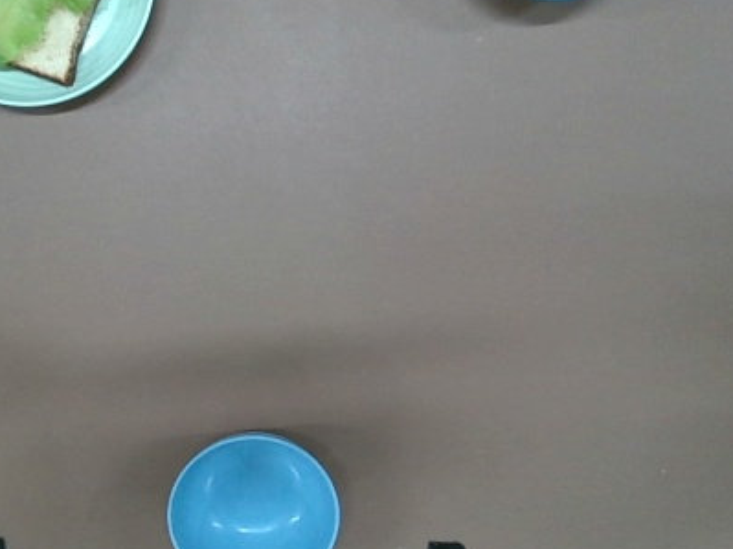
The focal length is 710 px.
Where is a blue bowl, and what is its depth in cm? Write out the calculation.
Location: (254, 516)
Opposite edges: (168, 515), (340, 515)
Size in the image = 340 - 168 = 172 px
True size ~ 13.7 cm
Depth = focal length * true size / size in the image = 710 * 13.7 / 172 = 56.6 cm
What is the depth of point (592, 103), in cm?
56.1
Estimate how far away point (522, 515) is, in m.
0.610
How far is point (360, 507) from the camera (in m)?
0.610
